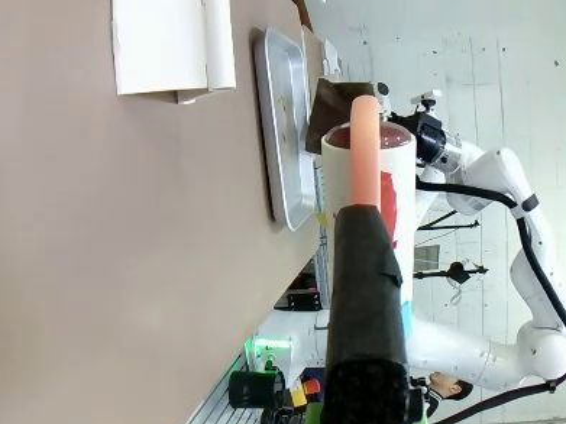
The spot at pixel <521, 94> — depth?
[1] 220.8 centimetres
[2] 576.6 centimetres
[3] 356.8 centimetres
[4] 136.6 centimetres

3

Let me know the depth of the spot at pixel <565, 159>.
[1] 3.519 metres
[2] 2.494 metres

1

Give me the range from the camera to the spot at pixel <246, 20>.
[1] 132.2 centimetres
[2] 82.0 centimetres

2

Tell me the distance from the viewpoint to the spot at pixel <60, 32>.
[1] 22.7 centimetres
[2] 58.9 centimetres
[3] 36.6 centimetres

3

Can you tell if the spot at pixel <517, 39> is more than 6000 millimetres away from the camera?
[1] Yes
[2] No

2

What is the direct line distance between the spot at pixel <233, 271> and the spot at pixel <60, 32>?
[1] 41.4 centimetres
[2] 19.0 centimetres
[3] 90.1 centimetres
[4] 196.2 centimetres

1

